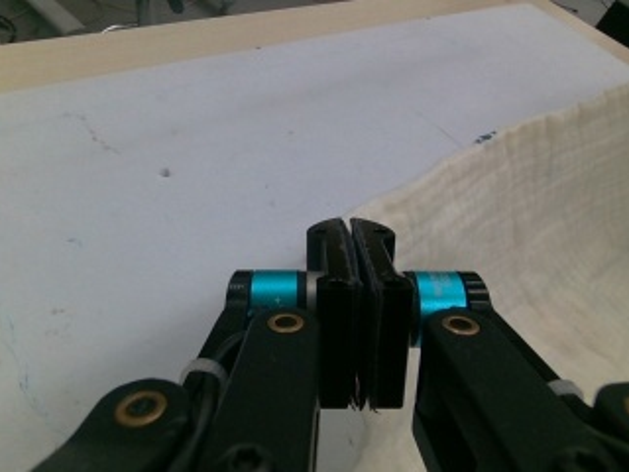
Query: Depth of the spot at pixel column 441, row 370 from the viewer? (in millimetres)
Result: It's roughly 67 millimetres from the lens.
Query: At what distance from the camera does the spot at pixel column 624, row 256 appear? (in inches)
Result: Roughly 10.7 inches from the viewpoint.
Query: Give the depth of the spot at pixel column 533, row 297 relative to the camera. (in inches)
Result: About 9.1 inches from the camera.
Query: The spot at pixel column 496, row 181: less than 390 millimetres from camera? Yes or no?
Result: Yes.
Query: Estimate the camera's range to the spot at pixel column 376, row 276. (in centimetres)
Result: It's about 8.3 centimetres away.
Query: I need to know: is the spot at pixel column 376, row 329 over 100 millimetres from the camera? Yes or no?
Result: No.
